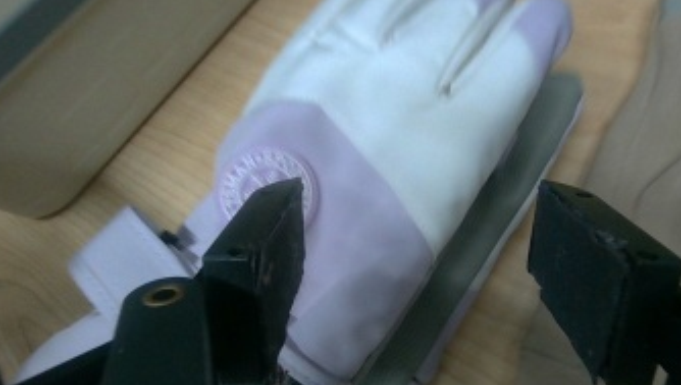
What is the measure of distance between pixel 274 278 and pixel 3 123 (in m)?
0.210

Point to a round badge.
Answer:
[268, 178]

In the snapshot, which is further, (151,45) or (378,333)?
(151,45)

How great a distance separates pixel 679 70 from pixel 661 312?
0.499 ft

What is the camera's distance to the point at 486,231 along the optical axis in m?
0.160

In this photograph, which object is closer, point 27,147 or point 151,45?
point 27,147

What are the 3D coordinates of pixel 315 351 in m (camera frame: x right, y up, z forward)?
(-0.006, -0.041, 0.114)

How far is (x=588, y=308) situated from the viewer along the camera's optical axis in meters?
0.075

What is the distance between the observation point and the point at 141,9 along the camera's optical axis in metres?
0.247

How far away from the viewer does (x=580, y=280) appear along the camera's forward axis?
0.253 ft

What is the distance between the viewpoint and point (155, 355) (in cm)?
5.5

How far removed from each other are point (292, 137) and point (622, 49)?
6.59 inches

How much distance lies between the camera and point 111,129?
265mm

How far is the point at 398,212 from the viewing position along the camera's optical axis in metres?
0.126

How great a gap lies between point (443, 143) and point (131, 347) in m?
0.100

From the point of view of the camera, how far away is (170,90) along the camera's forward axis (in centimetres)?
28.5

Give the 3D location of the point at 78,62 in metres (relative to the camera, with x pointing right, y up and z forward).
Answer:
(-0.132, 0.066, 0.234)

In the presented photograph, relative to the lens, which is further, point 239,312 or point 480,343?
point 480,343
